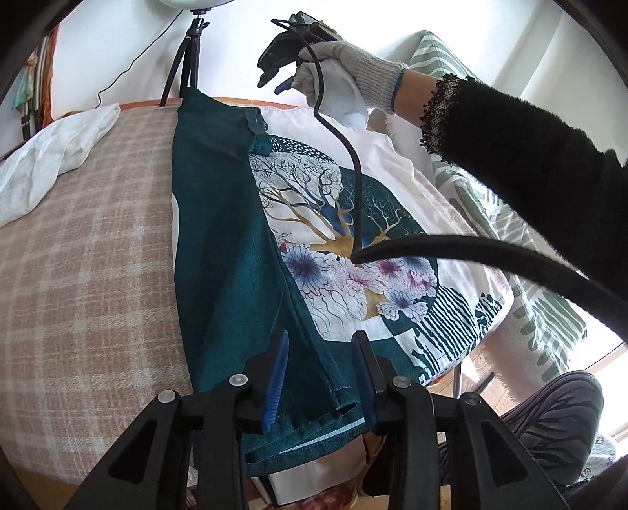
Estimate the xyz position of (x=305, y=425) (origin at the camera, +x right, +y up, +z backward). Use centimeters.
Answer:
(-0.7, -9.2, -12.4)

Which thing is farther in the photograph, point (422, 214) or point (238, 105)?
point (238, 105)

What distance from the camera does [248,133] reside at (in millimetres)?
308

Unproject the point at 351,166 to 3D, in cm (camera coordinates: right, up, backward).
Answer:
(5.4, 16.5, -34.9)

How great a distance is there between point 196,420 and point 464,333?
259mm

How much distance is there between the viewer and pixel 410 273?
24.0cm

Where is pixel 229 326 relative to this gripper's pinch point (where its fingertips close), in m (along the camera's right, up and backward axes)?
(-0.054, 0.001, -0.010)

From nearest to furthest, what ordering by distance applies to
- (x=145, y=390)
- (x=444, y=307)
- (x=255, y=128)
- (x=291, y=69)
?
(x=145, y=390), (x=444, y=307), (x=255, y=128), (x=291, y=69)

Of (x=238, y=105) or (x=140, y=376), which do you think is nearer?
(x=140, y=376)

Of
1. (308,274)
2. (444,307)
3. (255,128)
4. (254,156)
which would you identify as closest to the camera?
(308,274)

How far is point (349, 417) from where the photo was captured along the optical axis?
136 mm

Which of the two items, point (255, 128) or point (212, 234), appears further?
point (255, 128)

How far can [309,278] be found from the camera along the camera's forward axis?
0.632ft

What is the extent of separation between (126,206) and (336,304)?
8.43 inches

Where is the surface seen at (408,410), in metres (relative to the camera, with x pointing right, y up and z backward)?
(0.028, -0.042, -0.061)

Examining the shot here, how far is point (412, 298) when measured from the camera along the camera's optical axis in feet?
0.725

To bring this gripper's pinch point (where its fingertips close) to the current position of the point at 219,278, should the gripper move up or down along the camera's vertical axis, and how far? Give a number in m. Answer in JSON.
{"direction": "up", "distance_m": 0.030}

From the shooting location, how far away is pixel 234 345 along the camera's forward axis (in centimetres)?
13.5

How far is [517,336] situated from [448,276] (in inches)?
10.82

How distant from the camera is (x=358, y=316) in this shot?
0.607ft

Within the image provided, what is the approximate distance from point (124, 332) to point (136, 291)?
0.032 meters

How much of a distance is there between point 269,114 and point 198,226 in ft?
1.161

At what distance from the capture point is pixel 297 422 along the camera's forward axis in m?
0.122

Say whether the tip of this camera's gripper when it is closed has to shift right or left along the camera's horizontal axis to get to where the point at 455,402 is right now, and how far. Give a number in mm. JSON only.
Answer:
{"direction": "right", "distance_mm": 49}

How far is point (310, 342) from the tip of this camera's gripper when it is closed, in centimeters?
2.7

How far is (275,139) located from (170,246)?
0.253m

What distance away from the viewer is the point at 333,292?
0.191m
